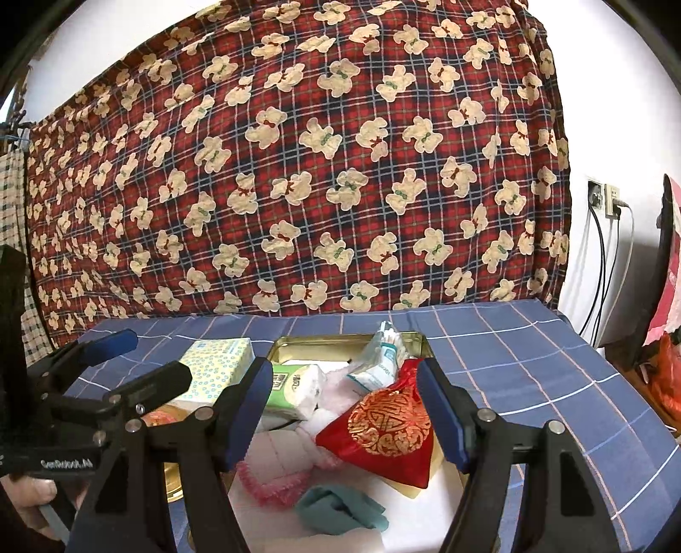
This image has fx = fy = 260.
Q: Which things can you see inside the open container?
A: I can see a red pouch with gold decoration, a teal cloth, pink and white fabric items, a green and white package, and a blue and white package.
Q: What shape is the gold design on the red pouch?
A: Round, like a medallion.
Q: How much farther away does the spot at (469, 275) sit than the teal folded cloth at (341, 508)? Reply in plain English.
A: The gap is 0.344 m.
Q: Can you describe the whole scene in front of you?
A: My black gripper arms reach toward an open container of assorted soft items and small packages, set on a surface covered with blue plaid fabric. Behind it, a large plaid cloth printed with teddy bears covers much of a white wall. Cables are plugged in at the wall on the right, and part of a person's hand shows at the lower left.
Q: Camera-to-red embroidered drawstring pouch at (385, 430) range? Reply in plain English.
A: That's 0.157 m.
